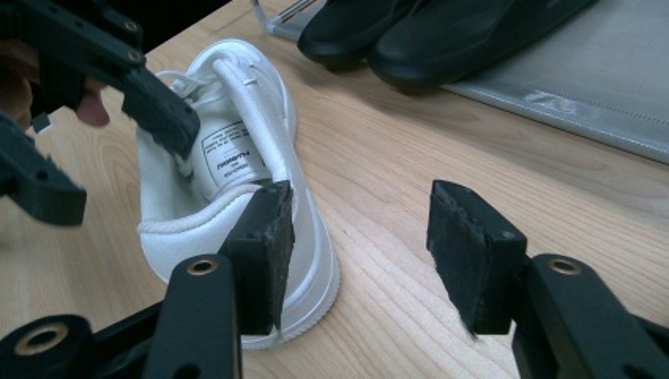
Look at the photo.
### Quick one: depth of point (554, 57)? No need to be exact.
10 in or so.

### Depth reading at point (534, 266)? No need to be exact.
Maybe 3 in.

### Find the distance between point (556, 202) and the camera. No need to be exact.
8 in.

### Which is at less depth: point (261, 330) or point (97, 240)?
It's point (261, 330).

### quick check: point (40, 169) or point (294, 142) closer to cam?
Point (40, 169), by the look of it.

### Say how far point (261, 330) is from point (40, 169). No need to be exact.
Approximately 4 in.

